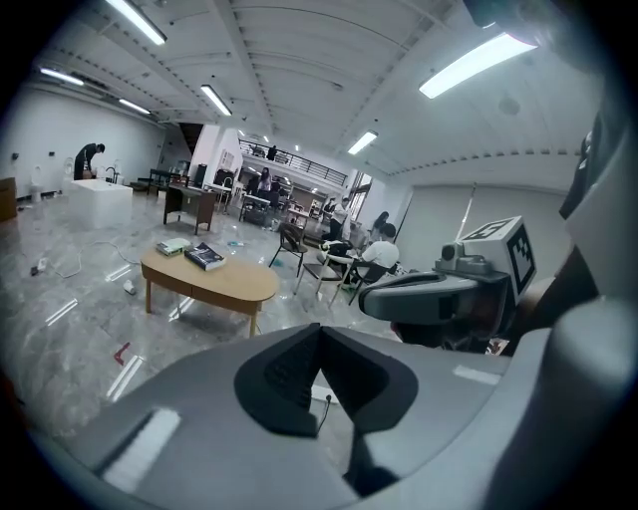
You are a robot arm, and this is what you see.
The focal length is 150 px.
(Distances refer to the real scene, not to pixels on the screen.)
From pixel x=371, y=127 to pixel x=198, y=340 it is 3.84 m.
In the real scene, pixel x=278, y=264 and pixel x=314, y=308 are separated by 1.06 m, point to point.
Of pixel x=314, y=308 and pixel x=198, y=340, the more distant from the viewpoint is pixel x=314, y=308.
